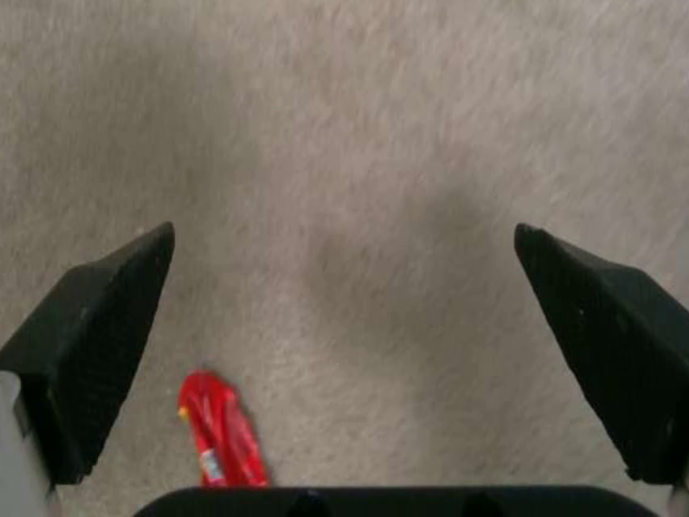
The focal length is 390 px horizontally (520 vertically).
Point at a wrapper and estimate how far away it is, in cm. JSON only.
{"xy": [221, 431], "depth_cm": 21.5}
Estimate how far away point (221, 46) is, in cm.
26.2
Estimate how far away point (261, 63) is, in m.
0.263
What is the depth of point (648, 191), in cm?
26.2
